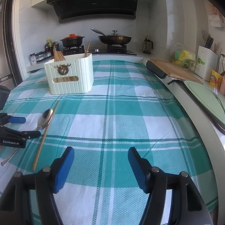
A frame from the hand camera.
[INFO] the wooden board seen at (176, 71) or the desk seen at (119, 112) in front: desk
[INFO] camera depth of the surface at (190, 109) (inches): 9.9
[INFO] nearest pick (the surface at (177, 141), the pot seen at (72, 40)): surface at (177, 141)
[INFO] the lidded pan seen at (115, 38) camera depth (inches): 29.9
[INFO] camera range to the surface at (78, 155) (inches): 7.0
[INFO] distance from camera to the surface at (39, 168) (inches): 5.6
